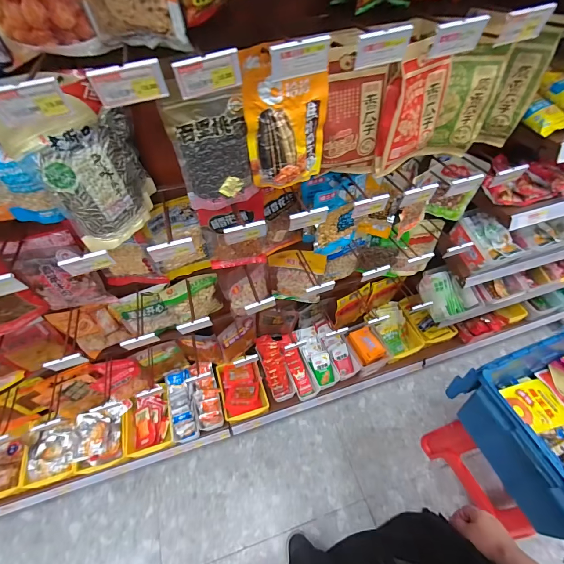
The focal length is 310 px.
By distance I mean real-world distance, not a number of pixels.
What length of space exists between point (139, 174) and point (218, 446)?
1205mm

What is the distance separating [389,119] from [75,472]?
4.923 feet

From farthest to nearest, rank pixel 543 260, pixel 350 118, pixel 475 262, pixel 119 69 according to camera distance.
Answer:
pixel 543 260 → pixel 475 262 → pixel 350 118 → pixel 119 69

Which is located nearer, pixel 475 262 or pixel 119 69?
pixel 119 69

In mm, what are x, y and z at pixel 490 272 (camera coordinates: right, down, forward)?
(651, -28, 980)

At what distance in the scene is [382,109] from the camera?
0.574m

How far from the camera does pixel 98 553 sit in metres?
1.205

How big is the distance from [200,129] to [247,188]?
5.47 inches

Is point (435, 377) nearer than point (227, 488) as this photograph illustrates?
No

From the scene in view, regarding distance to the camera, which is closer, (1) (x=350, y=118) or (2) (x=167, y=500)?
(1) (x=350, y=118)

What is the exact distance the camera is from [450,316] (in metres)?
1.165

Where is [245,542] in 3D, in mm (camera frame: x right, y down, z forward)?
(-140, 993, 1198)

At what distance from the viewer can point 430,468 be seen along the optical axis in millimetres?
1344

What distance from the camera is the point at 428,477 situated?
1322mm

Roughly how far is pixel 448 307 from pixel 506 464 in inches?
20.58

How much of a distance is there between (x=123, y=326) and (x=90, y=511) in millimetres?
891

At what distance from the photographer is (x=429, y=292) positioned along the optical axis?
122.7cm

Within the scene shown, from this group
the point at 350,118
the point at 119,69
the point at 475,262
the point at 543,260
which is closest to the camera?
the point at 119,69

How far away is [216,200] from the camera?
596 mm

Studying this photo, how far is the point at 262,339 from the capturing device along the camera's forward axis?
53.83 inches

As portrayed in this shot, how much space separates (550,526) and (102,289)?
123.1 cm

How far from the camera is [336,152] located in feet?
2.039

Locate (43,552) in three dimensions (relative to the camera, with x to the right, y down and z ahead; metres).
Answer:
(-0.934, 1.058, 1.230)
